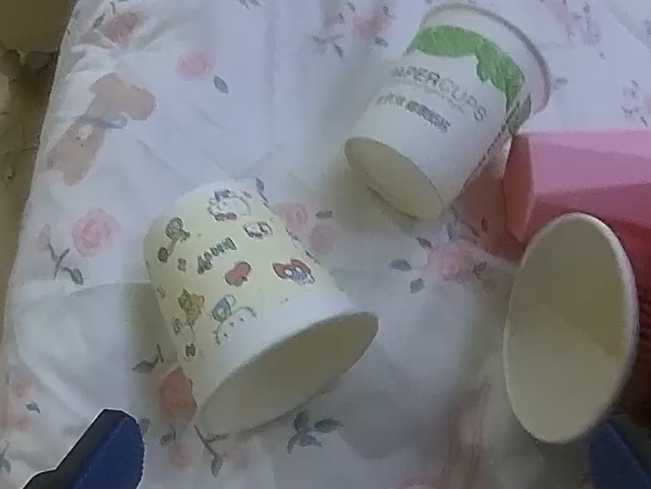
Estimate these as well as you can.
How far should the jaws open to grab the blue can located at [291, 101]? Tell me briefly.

This image doesn't seem to have a blue can in it.

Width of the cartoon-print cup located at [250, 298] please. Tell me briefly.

The physical width of the cartoon-print cup located at [250, 298] comes out to 5.8 cm.

